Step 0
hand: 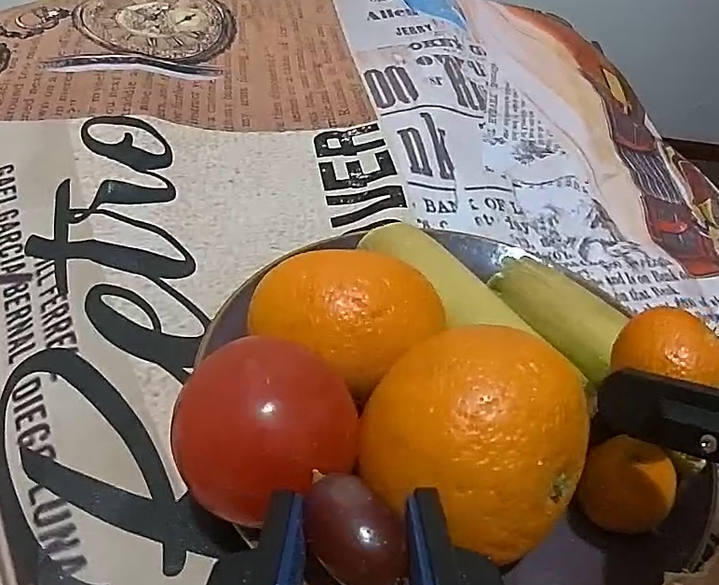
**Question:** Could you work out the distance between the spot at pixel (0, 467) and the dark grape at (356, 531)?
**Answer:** roughly 12.9 cm

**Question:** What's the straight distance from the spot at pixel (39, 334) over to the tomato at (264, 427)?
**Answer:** The distance is about 13.2 cm.

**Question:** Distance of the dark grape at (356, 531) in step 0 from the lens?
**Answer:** It's roughly 10.8 cm from the lens.

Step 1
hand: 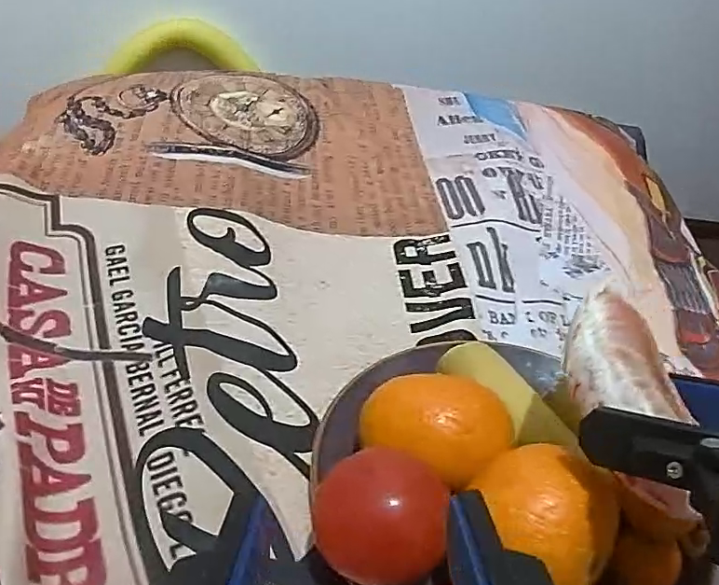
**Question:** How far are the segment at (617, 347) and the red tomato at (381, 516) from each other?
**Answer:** Just about 9.8 cm.

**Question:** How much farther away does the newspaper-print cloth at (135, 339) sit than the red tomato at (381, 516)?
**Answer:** Just about 12.3 cm.

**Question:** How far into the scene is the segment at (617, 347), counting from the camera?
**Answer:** 18.3 cm from the camera.

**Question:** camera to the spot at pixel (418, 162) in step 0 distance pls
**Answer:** Its depth is about 32.2 cm.

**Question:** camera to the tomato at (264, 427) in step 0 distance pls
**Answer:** The tomato at (264, 427) in step 0 sits about 12.5 cm away.

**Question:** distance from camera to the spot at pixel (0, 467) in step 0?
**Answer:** 15.7 cm.

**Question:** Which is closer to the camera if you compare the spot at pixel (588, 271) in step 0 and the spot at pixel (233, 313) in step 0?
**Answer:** The spot at pixel (233, 313) in step 0, it seems.

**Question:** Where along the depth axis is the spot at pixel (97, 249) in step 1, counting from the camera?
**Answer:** About 33.1 cm from the camera.

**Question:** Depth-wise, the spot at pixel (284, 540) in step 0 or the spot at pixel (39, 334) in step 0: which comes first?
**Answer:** The spot at pixel (284, 540) in step 0 sits closer.

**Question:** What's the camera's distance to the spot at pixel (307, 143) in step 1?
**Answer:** It's about 46.7 cm away.

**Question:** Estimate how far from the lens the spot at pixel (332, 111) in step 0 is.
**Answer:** Approximately 36.6 cm.

